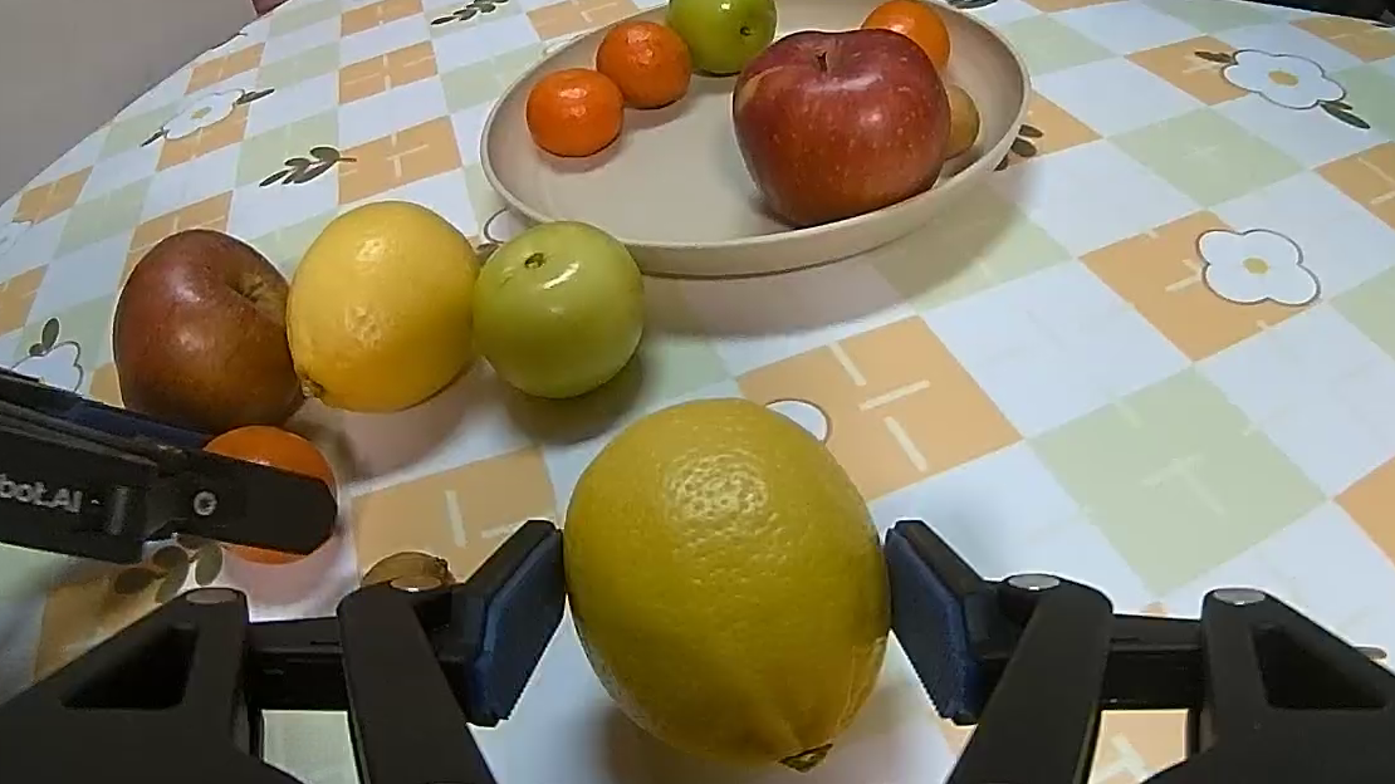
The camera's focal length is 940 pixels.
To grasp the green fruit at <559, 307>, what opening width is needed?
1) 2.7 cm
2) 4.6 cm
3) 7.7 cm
2) 4.6 cm
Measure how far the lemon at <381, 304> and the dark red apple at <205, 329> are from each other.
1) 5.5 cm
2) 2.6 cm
1) 5.5 cm
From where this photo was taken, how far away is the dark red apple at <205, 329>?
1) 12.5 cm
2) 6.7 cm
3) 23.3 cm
3) 23.3 cm
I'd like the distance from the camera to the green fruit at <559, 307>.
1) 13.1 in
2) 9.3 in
2) 9.3 in
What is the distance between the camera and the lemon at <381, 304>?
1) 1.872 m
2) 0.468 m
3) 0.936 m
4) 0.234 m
4) 0.234 m
